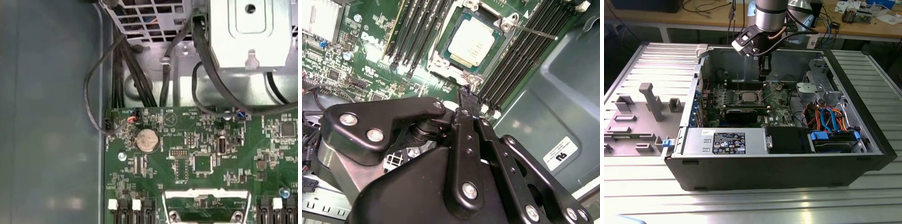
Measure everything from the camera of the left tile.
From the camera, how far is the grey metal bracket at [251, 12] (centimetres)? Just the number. 16.8
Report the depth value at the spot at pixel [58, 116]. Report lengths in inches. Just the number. 7.3
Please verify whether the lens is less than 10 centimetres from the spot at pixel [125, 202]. no
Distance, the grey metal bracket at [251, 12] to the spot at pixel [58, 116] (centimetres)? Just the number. 13.7
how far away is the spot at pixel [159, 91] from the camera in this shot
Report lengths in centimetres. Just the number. 27.2
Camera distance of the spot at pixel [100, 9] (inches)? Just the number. 10.3
